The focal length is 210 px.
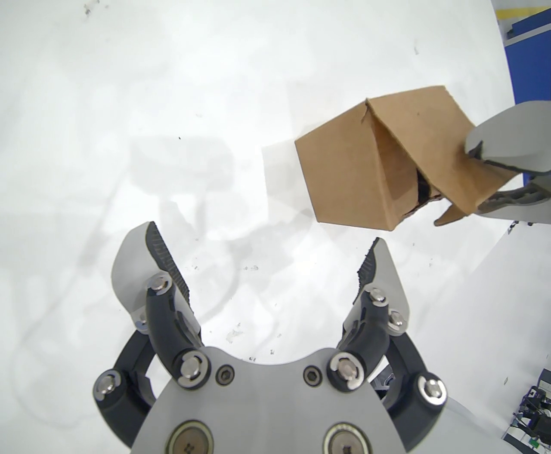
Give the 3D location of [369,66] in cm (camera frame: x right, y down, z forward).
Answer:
(10.5, -17.3, 20.4)

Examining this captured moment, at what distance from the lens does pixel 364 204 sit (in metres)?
0.142

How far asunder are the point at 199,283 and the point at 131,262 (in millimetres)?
99

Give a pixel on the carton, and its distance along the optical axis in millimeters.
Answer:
(378,172), 120 millimeters

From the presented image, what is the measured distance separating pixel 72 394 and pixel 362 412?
213 millimetres

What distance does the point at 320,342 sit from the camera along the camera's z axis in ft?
0.747

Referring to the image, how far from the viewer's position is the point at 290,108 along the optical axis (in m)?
0.178

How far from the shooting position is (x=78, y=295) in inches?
5.42

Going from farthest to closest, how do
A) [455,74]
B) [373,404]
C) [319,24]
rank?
[455,74]
[319,24]
[373,404]

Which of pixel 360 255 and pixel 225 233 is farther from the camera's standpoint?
pixel 360 255

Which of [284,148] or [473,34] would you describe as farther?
[473,34]

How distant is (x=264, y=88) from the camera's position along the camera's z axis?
167 mm

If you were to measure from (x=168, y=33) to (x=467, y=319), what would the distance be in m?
0.604

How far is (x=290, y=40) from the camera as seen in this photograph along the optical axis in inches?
6.68

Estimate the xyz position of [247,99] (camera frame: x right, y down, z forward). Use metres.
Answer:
(-0.017, -0.107, 0.163)

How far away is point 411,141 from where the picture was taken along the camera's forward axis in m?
0.105

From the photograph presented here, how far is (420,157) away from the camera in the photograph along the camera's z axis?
10.4 cm

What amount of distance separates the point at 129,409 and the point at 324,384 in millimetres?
57
